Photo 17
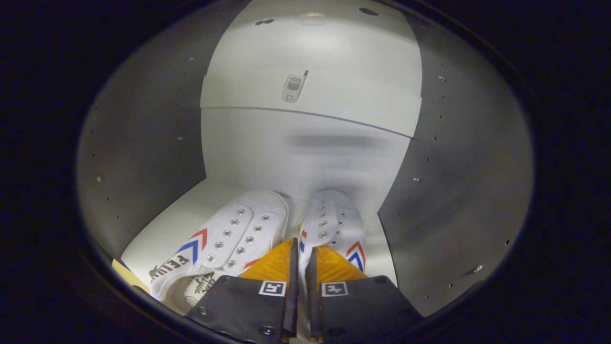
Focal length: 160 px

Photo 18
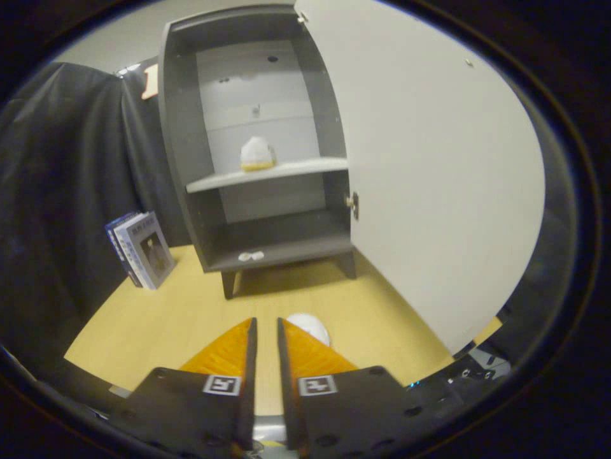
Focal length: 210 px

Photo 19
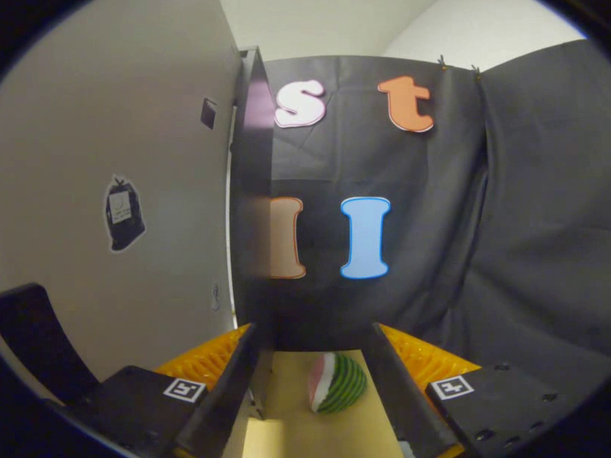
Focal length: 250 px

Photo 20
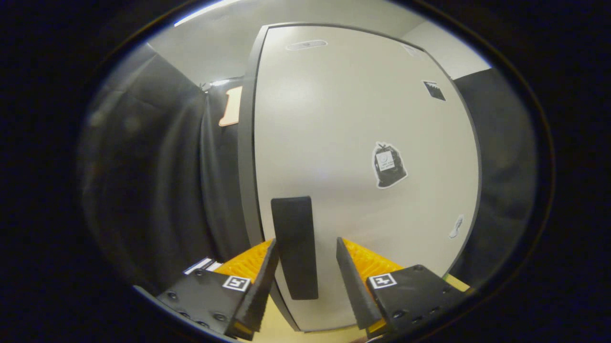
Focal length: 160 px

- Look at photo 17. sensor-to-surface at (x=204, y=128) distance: 229mm
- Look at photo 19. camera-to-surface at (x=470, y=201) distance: 727mm
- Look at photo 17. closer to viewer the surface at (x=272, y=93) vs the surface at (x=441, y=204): the surface at (x=441, y=204)
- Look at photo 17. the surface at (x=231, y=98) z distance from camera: 199mm
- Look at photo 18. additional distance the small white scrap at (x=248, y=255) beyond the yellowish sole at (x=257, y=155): 100mm
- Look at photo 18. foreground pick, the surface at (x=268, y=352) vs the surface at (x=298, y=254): the surface at (x=268, y=352)
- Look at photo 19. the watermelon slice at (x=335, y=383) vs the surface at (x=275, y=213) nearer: the watermelon slice at (x=335, y=383)
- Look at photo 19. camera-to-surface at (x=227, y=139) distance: 336mm
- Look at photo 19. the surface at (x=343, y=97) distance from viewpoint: 734mm
